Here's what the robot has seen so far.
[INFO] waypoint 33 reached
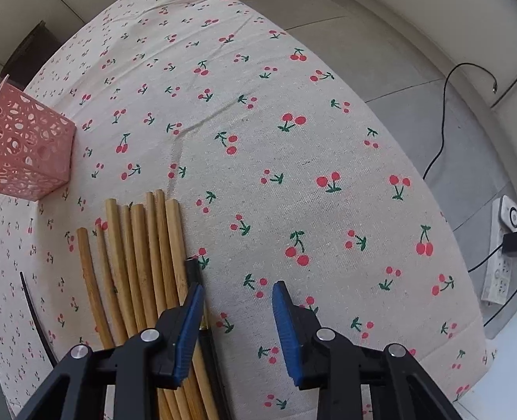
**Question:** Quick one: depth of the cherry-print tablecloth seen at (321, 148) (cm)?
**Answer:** It's roughly 13.6 cm from the lens.

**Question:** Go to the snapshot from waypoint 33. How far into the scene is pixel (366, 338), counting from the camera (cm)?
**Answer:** Roughly 10.9 cm.

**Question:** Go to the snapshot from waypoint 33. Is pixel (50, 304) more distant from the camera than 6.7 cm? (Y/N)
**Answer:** Y

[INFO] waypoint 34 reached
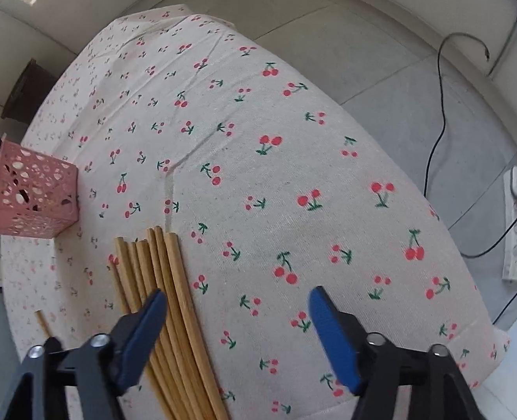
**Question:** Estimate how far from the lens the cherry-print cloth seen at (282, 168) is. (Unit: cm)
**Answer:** 14.5 cm.

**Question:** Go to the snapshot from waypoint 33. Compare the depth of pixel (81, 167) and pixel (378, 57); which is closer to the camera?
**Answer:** Looks like pixel (81, 167).

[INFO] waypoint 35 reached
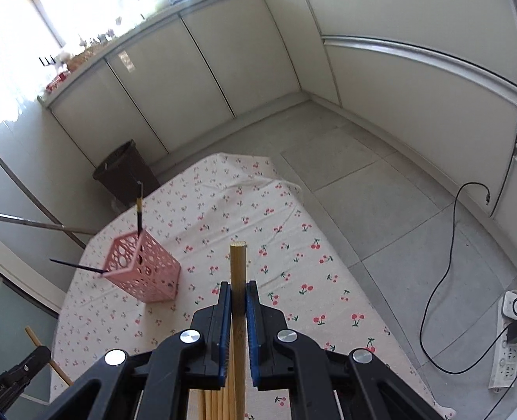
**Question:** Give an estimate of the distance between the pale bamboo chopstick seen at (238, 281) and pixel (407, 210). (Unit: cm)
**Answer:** Roughly 64.6 cm in a straight line.

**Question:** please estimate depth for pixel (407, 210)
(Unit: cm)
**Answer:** 59.1 cm, roughly.

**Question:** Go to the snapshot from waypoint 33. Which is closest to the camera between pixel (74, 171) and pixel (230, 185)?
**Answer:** Pixel (230, 185), it seems.

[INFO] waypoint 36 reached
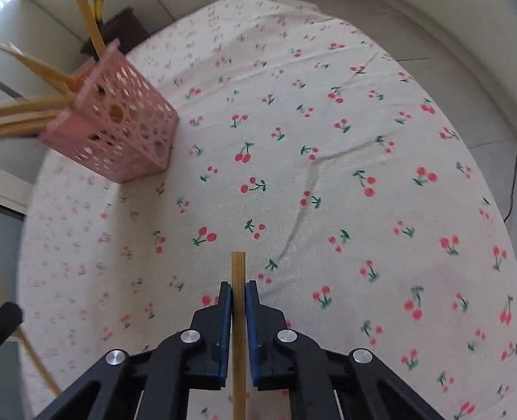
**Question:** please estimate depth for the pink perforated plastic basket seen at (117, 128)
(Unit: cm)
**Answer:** Maybe 14.3 cm.

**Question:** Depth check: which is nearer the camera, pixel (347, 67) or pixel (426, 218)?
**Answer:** Pixel (426, 218) is in front.

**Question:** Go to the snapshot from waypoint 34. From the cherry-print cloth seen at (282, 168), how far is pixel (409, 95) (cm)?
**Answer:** My estimate is 43.3 cm.

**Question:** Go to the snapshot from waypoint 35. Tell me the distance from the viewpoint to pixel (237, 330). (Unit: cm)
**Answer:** The depth is 11.1 cm.

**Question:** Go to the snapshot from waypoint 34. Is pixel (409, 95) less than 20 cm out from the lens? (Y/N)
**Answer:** N

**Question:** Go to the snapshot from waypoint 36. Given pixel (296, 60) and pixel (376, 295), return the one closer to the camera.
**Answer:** Pixel (376, 295) is in front.

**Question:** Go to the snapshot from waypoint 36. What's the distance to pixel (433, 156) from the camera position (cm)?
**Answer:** Around 12.8 cm.

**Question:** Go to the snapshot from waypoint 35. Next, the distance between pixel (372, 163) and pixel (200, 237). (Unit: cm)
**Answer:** About 65.2 cm apart.

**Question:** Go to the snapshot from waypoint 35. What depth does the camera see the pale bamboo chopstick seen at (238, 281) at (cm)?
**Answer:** It's about 11.2 cm away.

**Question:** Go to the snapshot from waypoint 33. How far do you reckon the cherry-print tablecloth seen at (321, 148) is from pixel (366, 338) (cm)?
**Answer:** Straight line: 11.1 cm.

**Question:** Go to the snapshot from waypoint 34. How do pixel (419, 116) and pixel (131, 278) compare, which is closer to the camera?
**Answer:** Pixel (131, 278), by the look of it.

